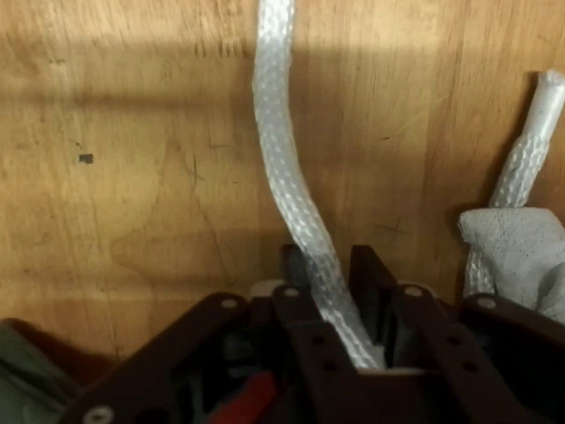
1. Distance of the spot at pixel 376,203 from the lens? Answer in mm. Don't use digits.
Two hundred five millimetres.
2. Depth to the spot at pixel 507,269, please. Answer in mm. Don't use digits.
Two hundred six millimetres.
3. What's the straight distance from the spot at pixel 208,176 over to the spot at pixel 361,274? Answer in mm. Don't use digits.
Seventy-nine millimetres.
